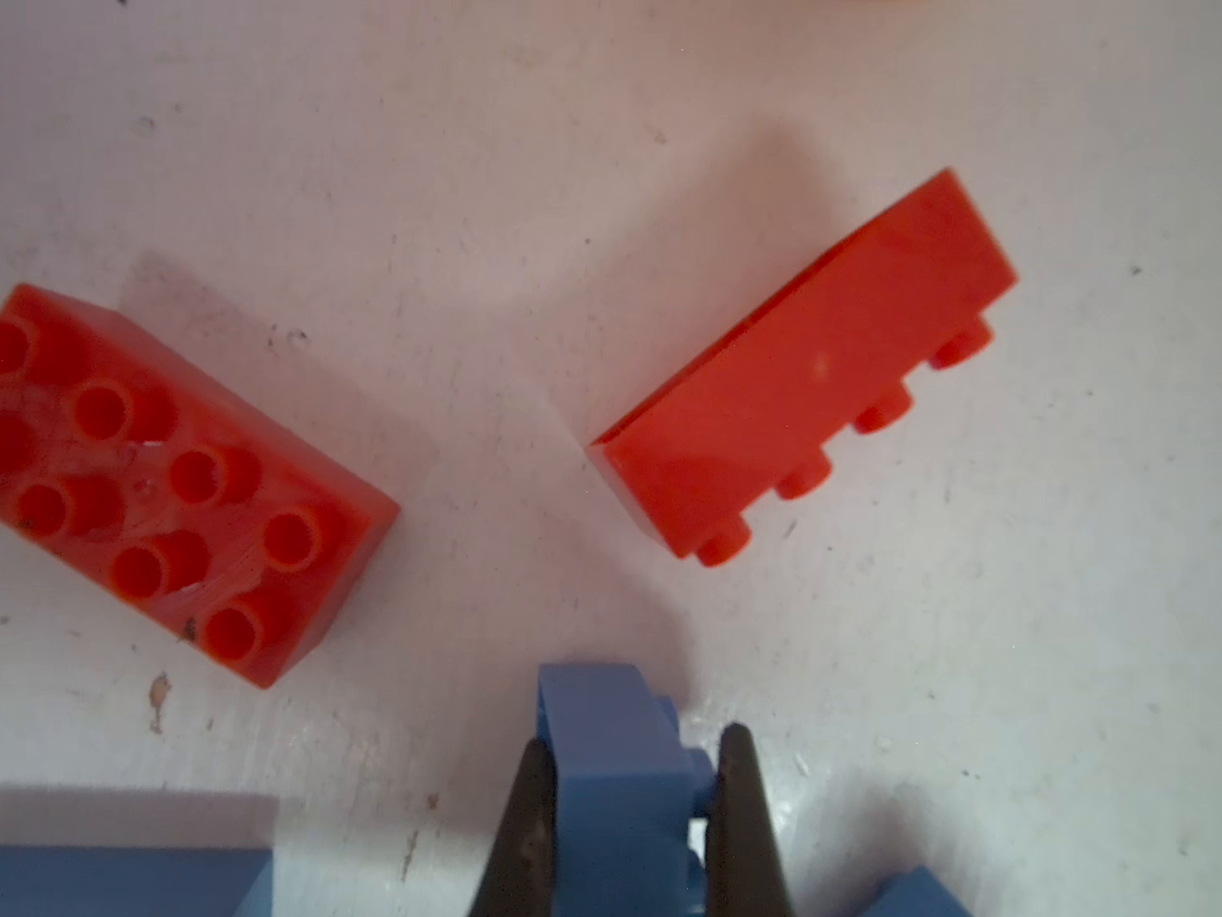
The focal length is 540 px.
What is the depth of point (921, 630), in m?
0.111
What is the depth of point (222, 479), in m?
0.081
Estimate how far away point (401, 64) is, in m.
0.102
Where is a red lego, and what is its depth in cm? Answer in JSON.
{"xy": [724, 436], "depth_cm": 7.8}
